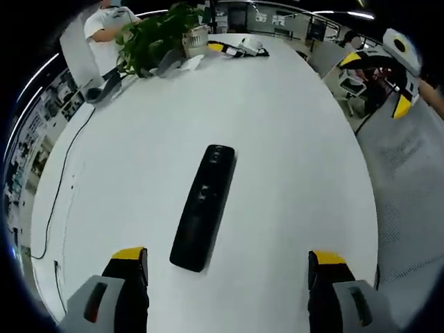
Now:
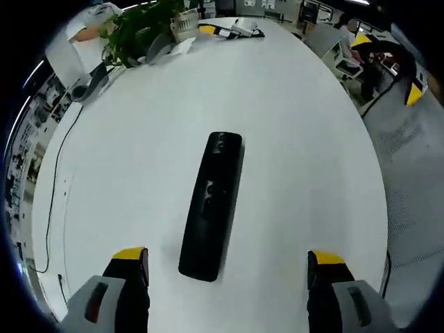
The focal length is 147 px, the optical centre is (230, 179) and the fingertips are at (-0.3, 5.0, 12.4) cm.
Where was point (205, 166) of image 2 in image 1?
[200, 172]
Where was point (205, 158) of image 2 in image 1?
[202, 166]
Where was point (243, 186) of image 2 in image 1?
[234, 192]
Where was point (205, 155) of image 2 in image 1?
[201, 163]
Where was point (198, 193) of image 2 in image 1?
[192, 195]
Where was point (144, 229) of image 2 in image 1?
[143, 229]
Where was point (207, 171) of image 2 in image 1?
[202, 176]
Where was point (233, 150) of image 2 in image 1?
[226, 161]
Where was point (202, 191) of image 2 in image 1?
[196, 193]
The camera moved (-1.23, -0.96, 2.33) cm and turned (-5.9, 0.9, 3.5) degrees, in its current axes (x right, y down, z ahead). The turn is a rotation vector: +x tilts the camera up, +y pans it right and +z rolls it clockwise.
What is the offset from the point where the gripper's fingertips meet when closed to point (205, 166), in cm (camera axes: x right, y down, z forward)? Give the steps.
Same point in image 1: (200, 172)
Lens distortion: small
Corrected for the turn = (200, 172) rotated by (5.9, -0.9, -3.5) degrees = (196, 159)
Disparity in x = 196 - 205 = -9 px, too small to triangulate
Estimated depth ~ 14.2 cm
Right of the camera = (x - centre x) * depth / focal length = (205 - 230) * 14.2 / 147 = -2.4 cm
Down from the camera = (y - centre y) * depth / focal length = (166 - 179) * 14.2 / 147 = -1.3 cm
From the fingertips = (right, down, depth) - fingertips = (-2.4, -1.3, 14.2) - (-0.3, 5.0, 12.4) = (-2.1, -6.3, 1.8) cm
Is that point where the fingertips would close? no
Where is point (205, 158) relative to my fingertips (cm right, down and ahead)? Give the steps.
Same point in image 1: (202, 166)
Lens distortion: small
Corrected for the turn = (202, 166) rotated by (5.9, -0.9, -3.5) degrees = (198, 152)
Disparity in x = 198 - 205 = -7 px, too small to triangulate
Estimated depth ~ 14.6 cm
Right of the camera = (x - centre x) * depth / focal length = (205 - 230) * 14.6 / 147 = -2.5 cm
Down from the camera = (y - centre y) * depth / focal length = (158 - 179) * 14.6 / 147 = -2.1 cm
From the fingertips = (right, down, depth) - fingertips = (-2.5, -2.1, 14.6) - (-0.3, 5.0, 12.4) = (-2.2, -7.1, 2.2) cm
Is that point where the fingertips would close? no
